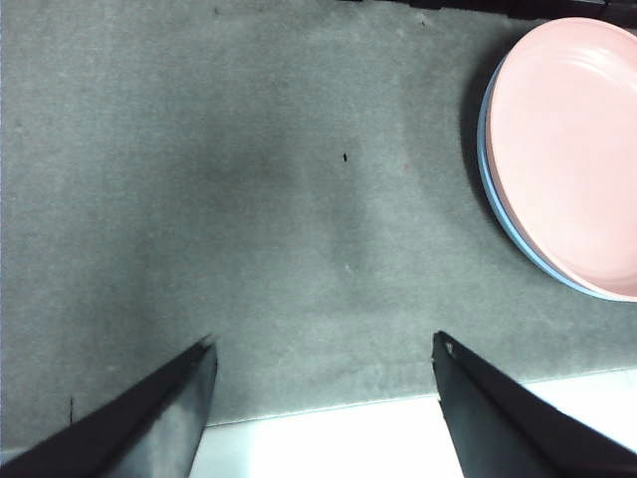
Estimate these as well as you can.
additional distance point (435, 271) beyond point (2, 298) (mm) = 62
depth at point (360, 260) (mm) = 284
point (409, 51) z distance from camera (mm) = 320
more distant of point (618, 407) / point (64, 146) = point (618, 407)
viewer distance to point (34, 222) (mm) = 242
